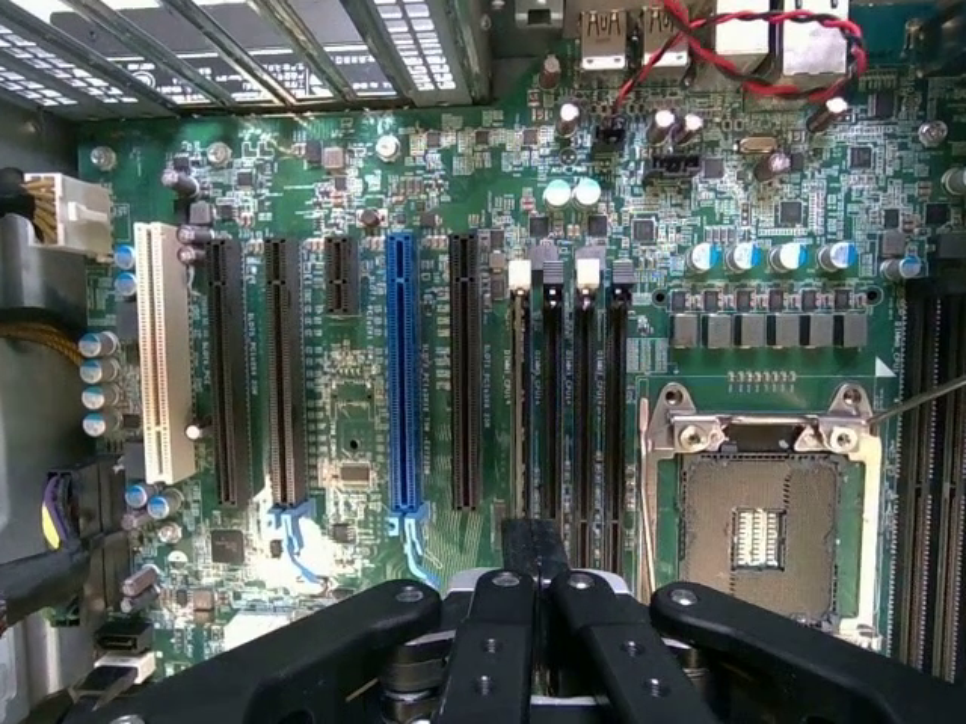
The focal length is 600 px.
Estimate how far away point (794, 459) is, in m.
0.19
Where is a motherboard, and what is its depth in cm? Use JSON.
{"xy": [408, 331], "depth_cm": 19.1}
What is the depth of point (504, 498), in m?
0.20
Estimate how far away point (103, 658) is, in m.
0.21
